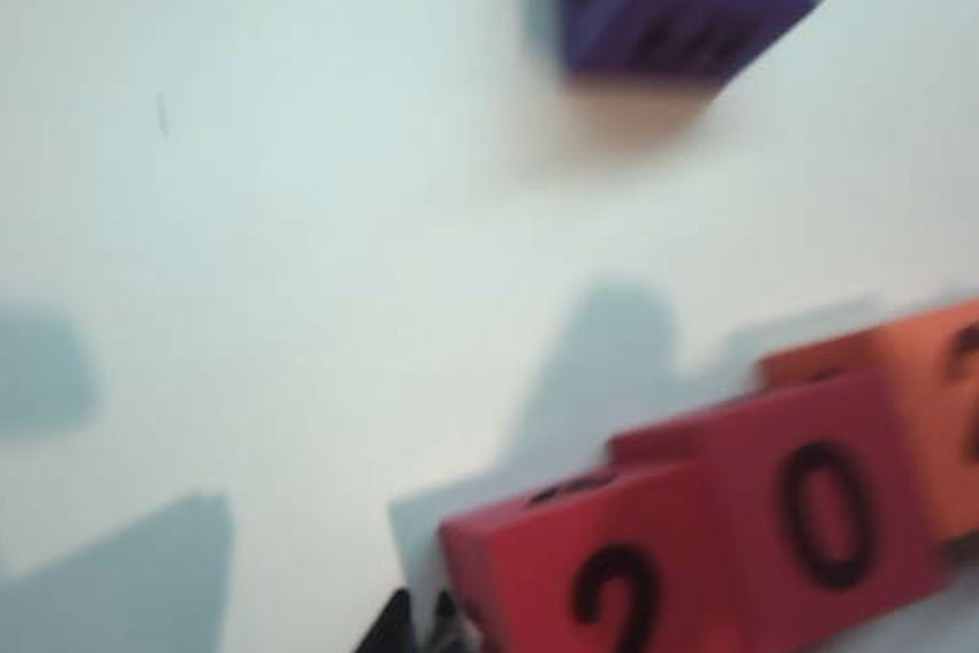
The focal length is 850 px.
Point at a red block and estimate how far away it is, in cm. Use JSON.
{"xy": [812, 477], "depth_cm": 18.7}
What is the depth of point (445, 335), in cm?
22.2
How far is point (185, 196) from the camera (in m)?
0.21
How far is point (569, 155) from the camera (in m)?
0.24
